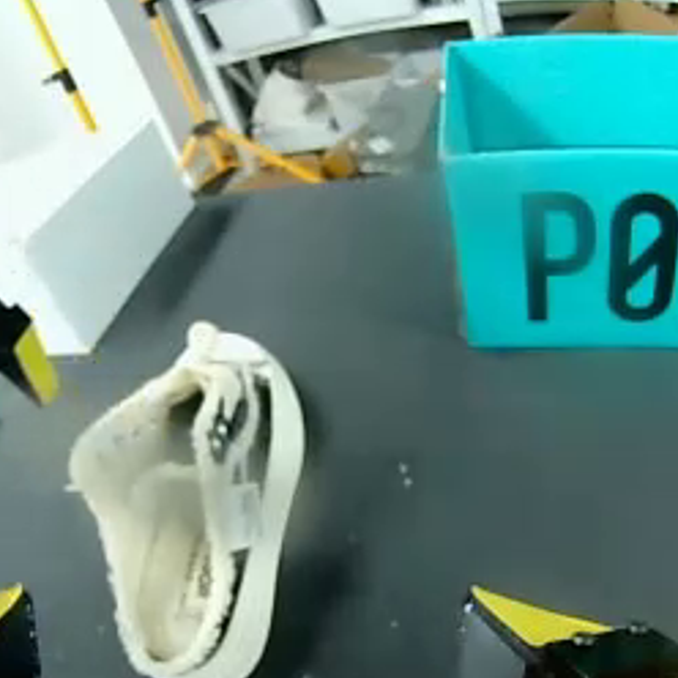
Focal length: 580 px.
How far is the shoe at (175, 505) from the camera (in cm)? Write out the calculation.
Real span ≈ 12.6 cm
Edge pixels: (74, 485), (286, 527)
Apparent span = √((286 − 74)² + (527 − 485)²) = 216 px
Distance from the camera = focal length × real span ÷ apparent span = 580 × 12.6 ÷ 216 = 33.8 cm
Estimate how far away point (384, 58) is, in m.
2.119
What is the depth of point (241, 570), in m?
0.311
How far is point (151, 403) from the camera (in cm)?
36.4
